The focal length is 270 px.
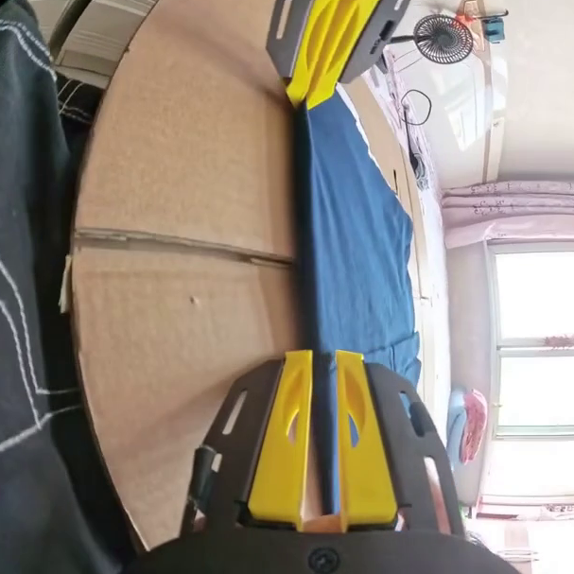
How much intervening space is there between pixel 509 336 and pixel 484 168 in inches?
114.28

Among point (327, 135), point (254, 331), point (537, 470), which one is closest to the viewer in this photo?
point (254, 331)

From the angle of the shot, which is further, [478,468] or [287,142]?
[478,468]

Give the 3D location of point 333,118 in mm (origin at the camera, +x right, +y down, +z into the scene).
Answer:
(84, -366, 525)

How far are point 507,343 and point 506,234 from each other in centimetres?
192.4

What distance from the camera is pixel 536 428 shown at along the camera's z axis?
2.94 meters

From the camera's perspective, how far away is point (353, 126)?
1.999 feet

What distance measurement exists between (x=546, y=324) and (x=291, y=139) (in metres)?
5.35

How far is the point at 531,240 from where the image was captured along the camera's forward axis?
3.59 meters

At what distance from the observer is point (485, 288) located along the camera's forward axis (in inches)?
149.97

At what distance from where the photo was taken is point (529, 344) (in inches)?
133.67

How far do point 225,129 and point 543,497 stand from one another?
6510mm

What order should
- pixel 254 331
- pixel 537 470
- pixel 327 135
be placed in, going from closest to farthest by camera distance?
1. pixel 254 331
2. pixel 327 135
3. pixel 537 470

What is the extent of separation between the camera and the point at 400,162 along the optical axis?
4.216 feet

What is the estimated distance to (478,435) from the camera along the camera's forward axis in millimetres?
2835

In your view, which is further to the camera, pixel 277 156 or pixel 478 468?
pixel 478 468

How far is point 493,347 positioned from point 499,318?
594mm

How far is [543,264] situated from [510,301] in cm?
97.3

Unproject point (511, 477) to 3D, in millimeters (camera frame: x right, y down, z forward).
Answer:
(4208, 3316, 2926)

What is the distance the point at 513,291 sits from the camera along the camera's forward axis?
3712 mm

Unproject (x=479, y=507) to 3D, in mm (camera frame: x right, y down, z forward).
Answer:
(3624, 3959, 2940)

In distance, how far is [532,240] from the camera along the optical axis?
140.69 inches
